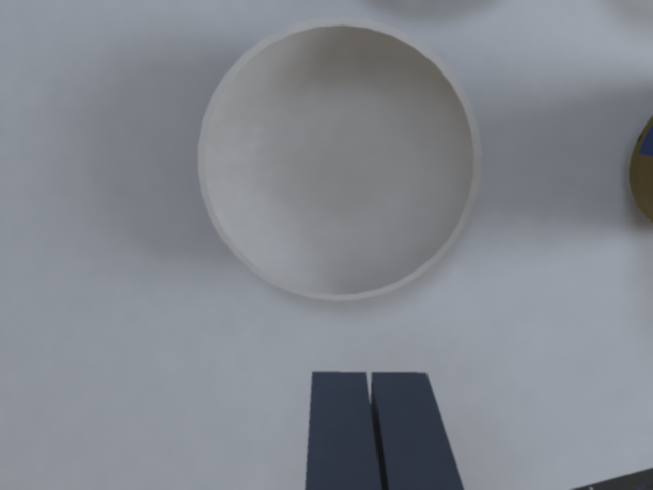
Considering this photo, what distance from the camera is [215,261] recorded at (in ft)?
0.821

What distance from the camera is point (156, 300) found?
10.19 inches

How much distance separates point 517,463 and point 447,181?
0.195 metres

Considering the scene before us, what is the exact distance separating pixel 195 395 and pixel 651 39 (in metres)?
0.300

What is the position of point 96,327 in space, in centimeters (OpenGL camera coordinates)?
(-13.2, -4.7, -26.6)

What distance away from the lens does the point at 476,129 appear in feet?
0.619

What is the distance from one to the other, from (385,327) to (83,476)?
0.224 m

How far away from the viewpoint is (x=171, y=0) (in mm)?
209

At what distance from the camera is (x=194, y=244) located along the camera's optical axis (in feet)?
0.811

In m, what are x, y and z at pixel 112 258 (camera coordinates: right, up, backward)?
(-0.116, -0.007, -0.251)

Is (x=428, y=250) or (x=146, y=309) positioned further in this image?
(x=146, y=309)

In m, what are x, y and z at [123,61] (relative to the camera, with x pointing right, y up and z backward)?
(-0.096, 0.086, -0.218)

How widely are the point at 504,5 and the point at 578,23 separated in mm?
34

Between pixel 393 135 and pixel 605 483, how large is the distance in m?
1.698

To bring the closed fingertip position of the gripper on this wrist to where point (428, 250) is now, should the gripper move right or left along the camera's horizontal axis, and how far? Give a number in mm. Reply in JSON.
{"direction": "right", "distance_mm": 36}

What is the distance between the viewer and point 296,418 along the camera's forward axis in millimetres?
283

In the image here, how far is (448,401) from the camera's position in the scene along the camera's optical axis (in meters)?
0.275

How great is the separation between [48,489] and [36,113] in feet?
0.804

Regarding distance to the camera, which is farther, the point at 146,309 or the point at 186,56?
the point at 146,309

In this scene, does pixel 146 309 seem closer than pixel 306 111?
No

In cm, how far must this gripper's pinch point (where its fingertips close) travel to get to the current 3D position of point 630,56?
20.2

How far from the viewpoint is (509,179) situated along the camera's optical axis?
0.757ft

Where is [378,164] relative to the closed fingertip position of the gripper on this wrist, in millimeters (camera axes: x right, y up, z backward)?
(15, 79, -109)

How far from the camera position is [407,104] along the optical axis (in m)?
0.211
